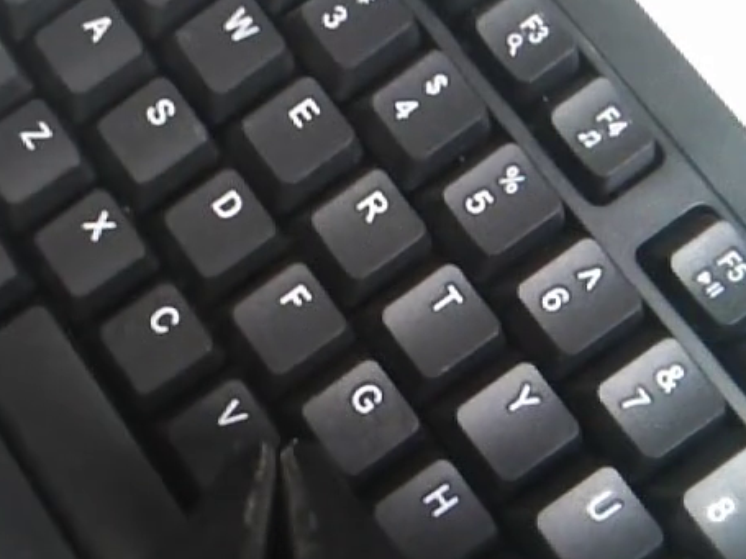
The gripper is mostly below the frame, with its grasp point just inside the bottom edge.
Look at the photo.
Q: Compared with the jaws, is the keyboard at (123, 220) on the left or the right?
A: Left
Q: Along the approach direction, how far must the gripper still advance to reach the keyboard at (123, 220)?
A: 2.8 centimeters
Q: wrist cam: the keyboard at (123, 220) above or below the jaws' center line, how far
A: Up by 4.3 centimeters
